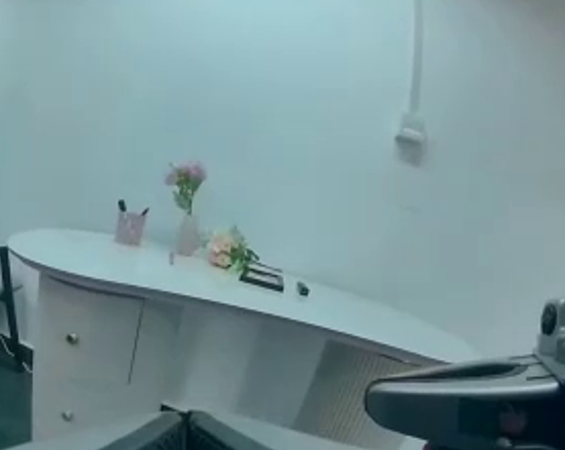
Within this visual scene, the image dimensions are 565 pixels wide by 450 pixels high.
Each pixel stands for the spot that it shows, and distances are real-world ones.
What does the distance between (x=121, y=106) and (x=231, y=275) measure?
838 millimetres

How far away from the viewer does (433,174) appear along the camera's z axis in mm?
1158

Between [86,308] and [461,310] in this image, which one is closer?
[86,308]

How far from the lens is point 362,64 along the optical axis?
45.13 inches

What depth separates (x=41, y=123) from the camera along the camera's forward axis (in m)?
1.077

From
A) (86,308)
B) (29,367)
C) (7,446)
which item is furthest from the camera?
(29,367)

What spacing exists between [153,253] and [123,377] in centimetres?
37.3

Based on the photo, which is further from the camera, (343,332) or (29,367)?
(29,367)

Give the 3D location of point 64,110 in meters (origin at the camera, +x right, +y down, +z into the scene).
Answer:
(-0.901, -0.532, 1.082)

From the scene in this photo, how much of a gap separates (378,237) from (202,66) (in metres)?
0.905

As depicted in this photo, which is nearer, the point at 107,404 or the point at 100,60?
the point at 107,404

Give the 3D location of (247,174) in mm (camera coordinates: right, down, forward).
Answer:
(-120, -185, 1118)

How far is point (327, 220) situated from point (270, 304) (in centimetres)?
54.9

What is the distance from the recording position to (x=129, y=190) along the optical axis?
1.093 metres

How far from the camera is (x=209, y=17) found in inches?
43.94

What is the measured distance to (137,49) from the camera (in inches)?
43.27

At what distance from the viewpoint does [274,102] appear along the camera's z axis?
44.30 inches

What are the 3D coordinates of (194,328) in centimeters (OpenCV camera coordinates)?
(-32.4, 40.1, 110.6)

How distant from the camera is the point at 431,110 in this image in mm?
1161

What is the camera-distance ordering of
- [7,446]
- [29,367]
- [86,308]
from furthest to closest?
[29,367] → [7,446] → [86,308]

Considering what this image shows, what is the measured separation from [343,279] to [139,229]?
729mm

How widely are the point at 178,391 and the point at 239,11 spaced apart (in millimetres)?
1573

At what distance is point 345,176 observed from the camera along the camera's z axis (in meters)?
1.138
